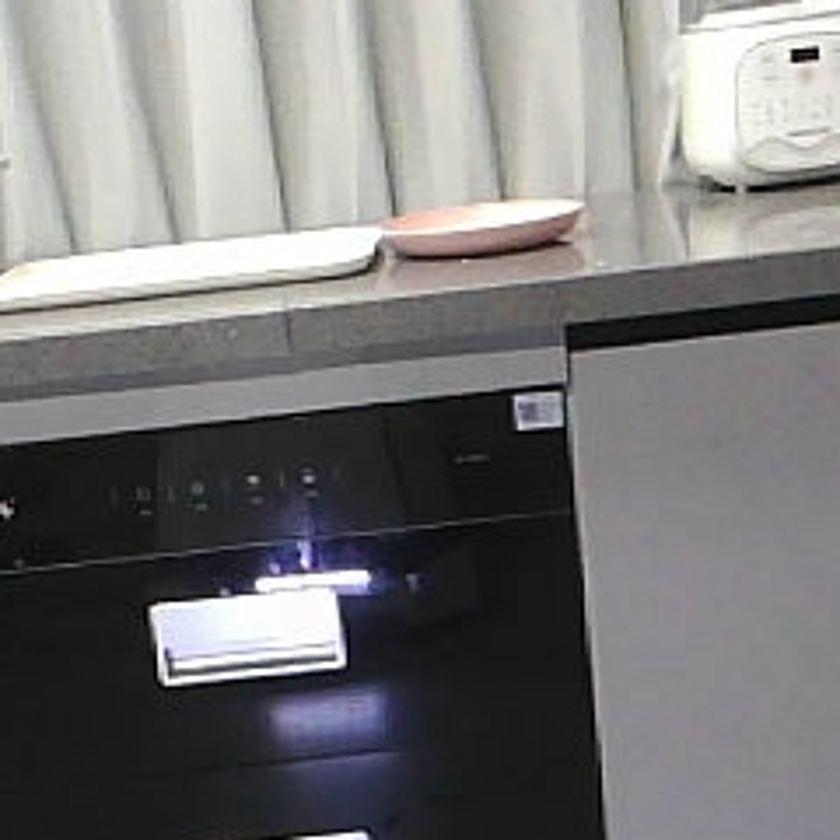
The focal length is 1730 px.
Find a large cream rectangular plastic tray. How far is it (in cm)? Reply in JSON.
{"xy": [246, 260], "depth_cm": 167.3}
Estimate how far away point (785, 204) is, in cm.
169.5
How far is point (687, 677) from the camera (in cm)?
153.2
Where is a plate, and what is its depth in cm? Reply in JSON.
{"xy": [498, 225], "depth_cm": 155.4}
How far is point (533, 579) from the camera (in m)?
1.50
